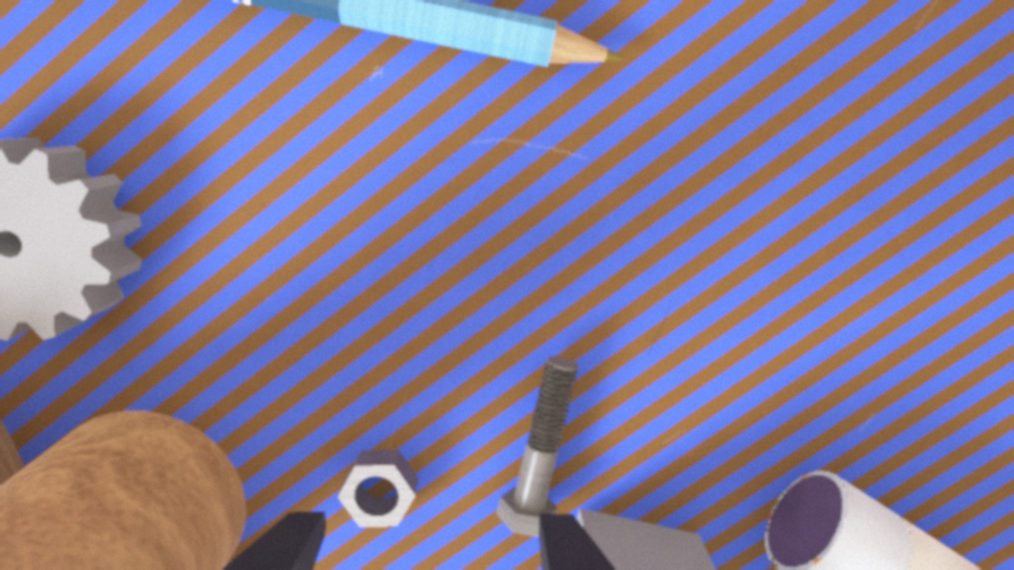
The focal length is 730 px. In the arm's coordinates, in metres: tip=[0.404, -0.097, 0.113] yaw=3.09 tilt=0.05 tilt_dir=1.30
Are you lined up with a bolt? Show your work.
Bolt: at (541, 450)
Where the gripper would land: (447, 426)
Error right in the picture ~ 0.022 m
Error up in the picture ~ -0.002 m
Picture right, in the arm's axes = (cos(yaw), sin(yaw)) = (cos(3.09), sin(3.09)) = (-0.999, 0.052)
Picture up, in the arm's axes = (-sin(yaw), cos(yaw)) = (-0.052, -0.999)
Move = error right * picture right + error up * picture up = 0.022 * (-0.999, 0.052) + (-0.002) * (-0.052, -0.999) = (-0.022, 0.003) m
New position = tip + move = (0.404, -0.097) + (-0.022, 0.003) = (0.382, -0.094) m
Length of the move = sqrt((-0.022)**2 + 0.003**2) = 0.022 m
Lined up (within 0.02 m)? 0.022 >= 0.02, so no
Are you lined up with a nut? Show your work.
Nut: at (379, 505)
Where the gripper would land: (447, 426)
Error right in the picture ~ -0.017 m
Error up in the picture ~ -0.020 m
Picture right, in the arm's axes = (cos(yaw), sin(yaw)) = (cos(3.09), sin(3.09)) = (-0.999, 0.052)
Picture up, in the arm's axes = (-sin(yaw), cos(yaw)) = (-0.052, -0.999)
Move = error right * picture right + error up * picture up = -0.017 * (-0.999, 0.052) + (-0.020) * (-0.052, -0.999) = (0.018, 0.019) m
New position = tip + move = (0.404, -0.097) + (0.018, 0.019) = (0.422, -0.078) m
Length of the move = sqrt(0.018**2 + 0.019**2) = 0.026 m
Lined up (within 0.02 m)? 0.026 >= 0.02, so no
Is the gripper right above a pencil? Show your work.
Pencil: at (457, 27)
Where the gripper would land: (447, 426)
Error right in the picture ~ 0.001 m
Error up in the picture ~ 0.092 m
Picture right, in the arm's axes = (cos(yaw), sin(yaw)) = (cos(3.09), sin(3.09)) = (-0.999, 0.052)
Picture up, in the arm's axes = (-sin(yaw), cos(yaw)) = (-0.052, -0.999)
Move = error right * picture right + error up * picture up = 0.001 * (-0.999, 0.052) + 0.092 * (-0.052, -0.999) = (-0.006, -0.092) m
New position = tip + move = (0.404, -0.097) + (-0.006, -0.092) = (0.398, -0.189) m
Length of the move = sqrt((-0.006)**2 + (-0.092)**2) = 0.092 m
Lined up (within 0.02 m)? 0.092 >= 0.02, so no
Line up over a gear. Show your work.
Gear: at (57, 239)
Where the gripper would land: (447, 426)
Error right in the picture ~ -0.082 m
Error up in the picture ~ 0.047 m
Picture right, in the arm's axes = (cos(yaw), sin(yaw)) = (cos(3.09), sin(3.09)) = (-0.999, 0.052)
Picture up, in the arm's axes = (-sin(yaw), cos(yaw)) = (-0.052, -0.999)
Move = error right * picture right + error up * picture up = -0.082 * (-0.999, 0.052) + 0.047 * (-0.052, -0.999) = (0.079, -0.051) m
New position = tip + move = (0.404, -0.097) + (0.079, -0.051) = (0.483, -0.148) m
Length of the move = sqrt(0.079**2 + (-0.051)**2) = 0.094 m
Lined up already (within 0.02 m)? 0.094 >= 0.02, so no
